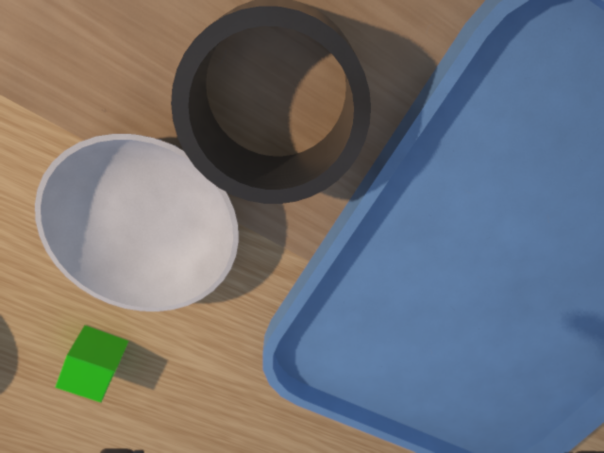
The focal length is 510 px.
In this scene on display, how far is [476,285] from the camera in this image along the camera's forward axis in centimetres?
33.2

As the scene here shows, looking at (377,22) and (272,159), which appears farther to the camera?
(272,159)

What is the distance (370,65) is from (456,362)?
0.719 ft

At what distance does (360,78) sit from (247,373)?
0.237 meters

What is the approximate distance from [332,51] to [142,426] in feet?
1.069

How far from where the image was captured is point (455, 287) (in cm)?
33.2

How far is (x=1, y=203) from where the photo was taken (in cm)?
30.8

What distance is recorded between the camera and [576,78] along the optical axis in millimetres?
269

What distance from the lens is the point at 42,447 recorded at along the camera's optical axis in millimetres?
411

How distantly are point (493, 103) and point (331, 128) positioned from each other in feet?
0.291

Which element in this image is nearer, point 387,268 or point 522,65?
point 522,65

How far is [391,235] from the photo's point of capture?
314 millimetres

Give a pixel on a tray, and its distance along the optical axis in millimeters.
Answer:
[469,253], 320 millimeters

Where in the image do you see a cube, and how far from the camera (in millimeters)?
(92,363), 328 millimeters

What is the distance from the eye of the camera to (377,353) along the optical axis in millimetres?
359

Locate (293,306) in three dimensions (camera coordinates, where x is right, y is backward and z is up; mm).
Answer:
(-6, -320, -50)

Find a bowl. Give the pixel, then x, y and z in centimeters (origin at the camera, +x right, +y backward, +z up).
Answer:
[136,223], at (-10.1, -30.9, 0.2)

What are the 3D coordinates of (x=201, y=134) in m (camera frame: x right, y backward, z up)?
(-0.050, -0.250, 0.045)

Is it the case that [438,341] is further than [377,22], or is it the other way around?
[438,341]

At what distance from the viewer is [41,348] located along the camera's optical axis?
1.189 feet
